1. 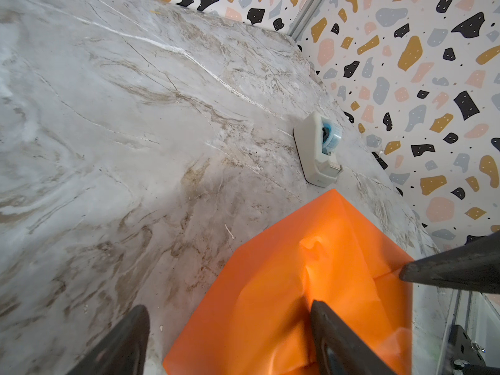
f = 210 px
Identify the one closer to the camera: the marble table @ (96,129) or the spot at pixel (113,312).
the spot at pixel (113,312)
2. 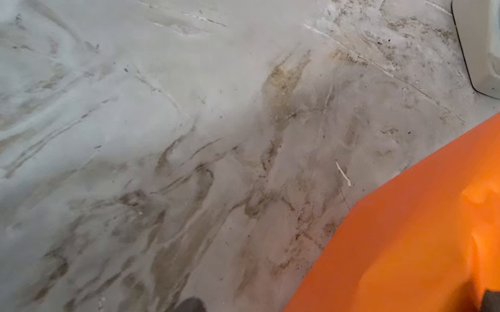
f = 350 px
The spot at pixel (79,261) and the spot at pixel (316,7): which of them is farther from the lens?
the spot at pixel (316,7)
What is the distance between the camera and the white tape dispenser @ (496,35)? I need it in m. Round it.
0.28 m
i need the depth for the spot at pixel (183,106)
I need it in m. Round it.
0.23 m
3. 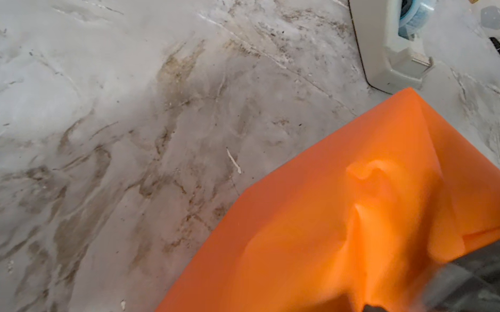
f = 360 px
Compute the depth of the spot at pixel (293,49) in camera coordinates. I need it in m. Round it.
0.32 m
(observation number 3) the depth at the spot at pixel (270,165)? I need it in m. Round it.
0.27 m
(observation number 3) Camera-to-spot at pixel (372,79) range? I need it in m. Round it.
0.36 m
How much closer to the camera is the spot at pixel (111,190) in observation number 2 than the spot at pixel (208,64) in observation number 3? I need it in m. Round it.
0.06 m
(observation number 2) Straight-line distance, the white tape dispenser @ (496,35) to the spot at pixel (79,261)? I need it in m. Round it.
0.35 m
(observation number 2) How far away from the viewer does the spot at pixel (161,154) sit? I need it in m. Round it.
0.21 m
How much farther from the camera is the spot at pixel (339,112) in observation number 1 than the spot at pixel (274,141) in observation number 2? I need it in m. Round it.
0.34 m
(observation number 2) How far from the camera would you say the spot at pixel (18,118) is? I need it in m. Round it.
0.21 m
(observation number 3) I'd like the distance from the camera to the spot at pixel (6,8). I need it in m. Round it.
0.20 m
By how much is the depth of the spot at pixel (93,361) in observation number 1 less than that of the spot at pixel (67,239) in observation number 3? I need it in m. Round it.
0.13 m
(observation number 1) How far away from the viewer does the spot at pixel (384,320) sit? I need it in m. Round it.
0.11 m
